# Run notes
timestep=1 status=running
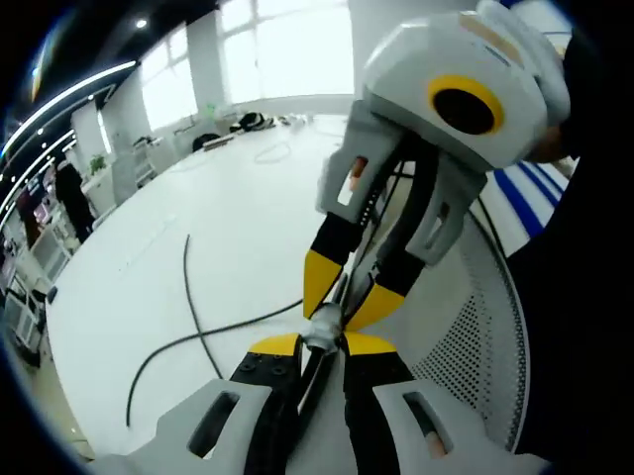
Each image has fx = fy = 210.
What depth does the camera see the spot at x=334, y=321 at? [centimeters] 11.4 centimetres
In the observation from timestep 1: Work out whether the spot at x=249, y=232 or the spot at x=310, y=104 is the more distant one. the spot at x=310, y=104
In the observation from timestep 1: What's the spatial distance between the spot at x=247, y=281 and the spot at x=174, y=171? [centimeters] 96.6 centimetres
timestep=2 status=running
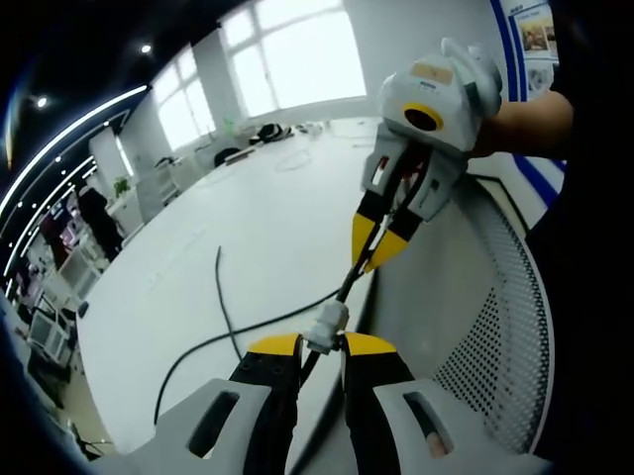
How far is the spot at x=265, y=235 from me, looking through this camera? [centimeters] 53.5 centimetres
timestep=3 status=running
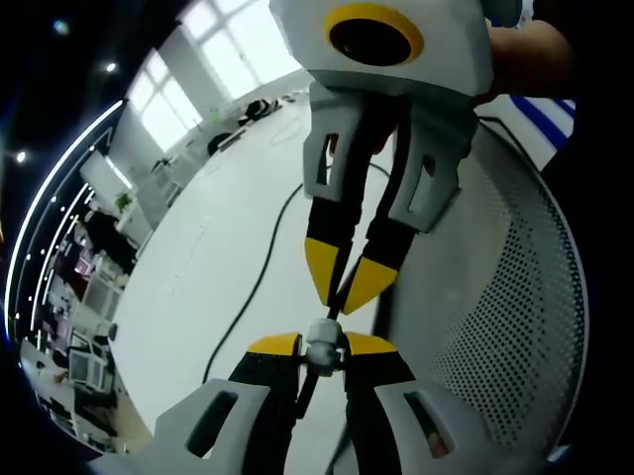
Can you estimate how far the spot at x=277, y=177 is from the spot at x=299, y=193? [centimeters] 15.2 centimetres
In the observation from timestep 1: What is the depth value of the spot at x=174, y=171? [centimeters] 91.4 centimetres
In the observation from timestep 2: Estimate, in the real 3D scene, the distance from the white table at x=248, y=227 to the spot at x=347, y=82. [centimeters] 208.6 centimetres
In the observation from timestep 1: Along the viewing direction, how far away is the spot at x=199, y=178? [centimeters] 78.6 centimetres
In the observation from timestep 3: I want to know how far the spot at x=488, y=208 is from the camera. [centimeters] 29.4 centimetres
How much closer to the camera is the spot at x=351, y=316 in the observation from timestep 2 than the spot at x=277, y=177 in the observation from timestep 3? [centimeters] 31.3 centimetres
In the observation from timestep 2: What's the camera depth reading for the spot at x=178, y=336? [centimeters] 33.4 centimetres
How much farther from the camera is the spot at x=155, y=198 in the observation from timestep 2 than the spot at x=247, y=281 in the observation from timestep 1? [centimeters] 71.1 centimetres
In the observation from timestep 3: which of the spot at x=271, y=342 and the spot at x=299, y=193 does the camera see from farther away the spot at x=299, y=193
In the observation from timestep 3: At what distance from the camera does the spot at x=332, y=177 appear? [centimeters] 10.0 centimetres
